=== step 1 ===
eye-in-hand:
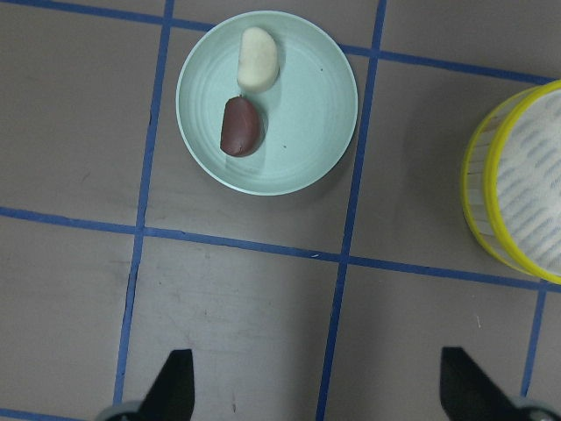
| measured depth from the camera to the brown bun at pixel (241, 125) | 0.430 metres |
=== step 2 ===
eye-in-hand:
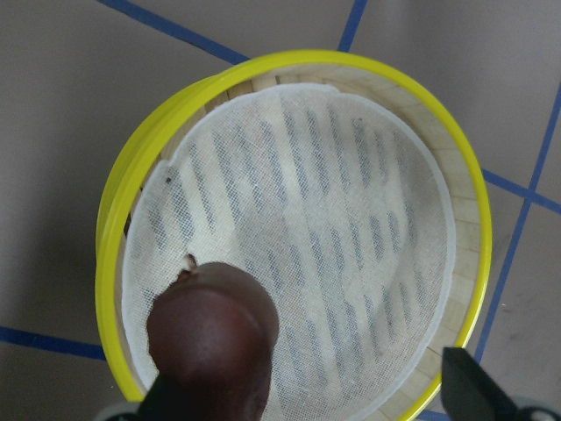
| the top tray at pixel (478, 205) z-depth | 0.243 metres |
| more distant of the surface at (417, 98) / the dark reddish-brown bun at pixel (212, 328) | the surface at (417, 98) |
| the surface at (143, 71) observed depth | 0.291 metres |
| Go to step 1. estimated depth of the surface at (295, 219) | 0.477 metres |
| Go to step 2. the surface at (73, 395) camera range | 0.291 metres |
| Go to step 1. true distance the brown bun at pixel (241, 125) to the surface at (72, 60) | 0.218 metres |
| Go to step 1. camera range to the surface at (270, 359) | 0.482 metres |
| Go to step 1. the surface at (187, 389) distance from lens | 0.138 metres |
